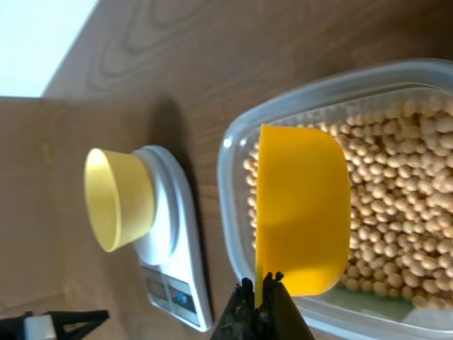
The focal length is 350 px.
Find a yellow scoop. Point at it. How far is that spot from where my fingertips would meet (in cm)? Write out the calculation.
Where the fingertips would meet: at (248, 316), depth ≈ 9.5 cm
Yellow scoop: at (302, 175), depth ≈ 11.5 cm
Forward = object depth − fingertip depth = 11.5 − 9.5 = 2.0 cm
Right of the fingertips ≈ 1.8 cm
Down from the fingertips ≈ -3.9 cm
Total distance = √(forward² + right² + down²) = √(2.0² + 1.8² + (-3.9)²) = 4.7 cm
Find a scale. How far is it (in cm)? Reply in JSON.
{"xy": [169, 249], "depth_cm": 39.3}
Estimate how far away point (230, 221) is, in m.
0.22
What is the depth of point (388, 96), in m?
0.14
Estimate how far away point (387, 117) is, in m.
0.16
